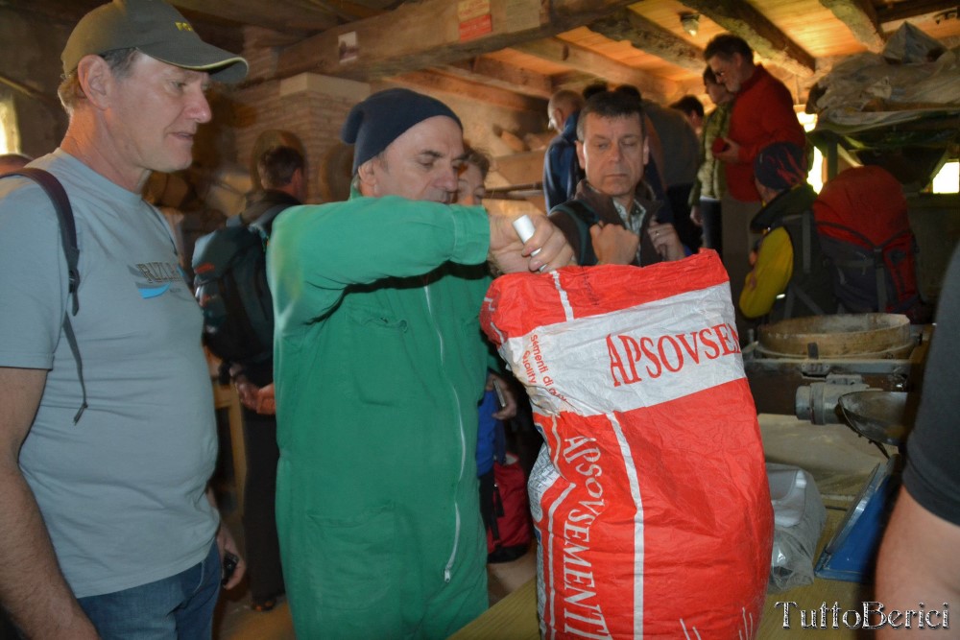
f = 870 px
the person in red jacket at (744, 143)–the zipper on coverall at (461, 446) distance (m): 2.8
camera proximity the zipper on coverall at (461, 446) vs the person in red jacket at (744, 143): zipper on coverall
